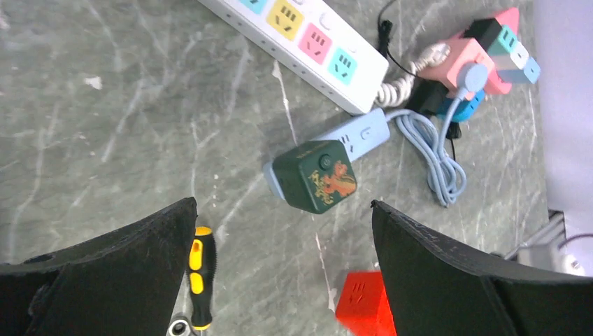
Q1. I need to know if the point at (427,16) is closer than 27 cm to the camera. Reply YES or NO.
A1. NO.

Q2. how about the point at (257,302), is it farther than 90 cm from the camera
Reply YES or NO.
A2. NO.

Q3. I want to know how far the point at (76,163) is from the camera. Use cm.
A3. 25.8 cm.

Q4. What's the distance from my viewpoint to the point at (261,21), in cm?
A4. 30.0 cm.

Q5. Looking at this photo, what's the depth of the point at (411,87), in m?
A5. 0.426 m.

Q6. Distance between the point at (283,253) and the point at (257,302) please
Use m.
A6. 0.063 m.

